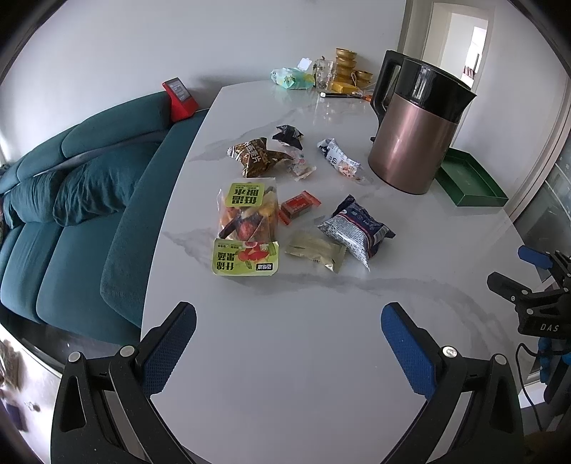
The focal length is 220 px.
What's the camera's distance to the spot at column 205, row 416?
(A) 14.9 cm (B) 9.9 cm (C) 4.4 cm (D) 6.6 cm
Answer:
(A)
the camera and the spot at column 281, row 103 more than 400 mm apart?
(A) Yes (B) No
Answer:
(A)
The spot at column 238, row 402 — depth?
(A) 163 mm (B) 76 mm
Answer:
(A)
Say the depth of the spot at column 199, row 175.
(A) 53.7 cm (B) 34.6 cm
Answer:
(B)
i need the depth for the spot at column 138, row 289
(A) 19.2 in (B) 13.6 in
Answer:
(B)
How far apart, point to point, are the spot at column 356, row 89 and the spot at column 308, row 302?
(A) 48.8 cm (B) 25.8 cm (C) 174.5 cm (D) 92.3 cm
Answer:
(D)
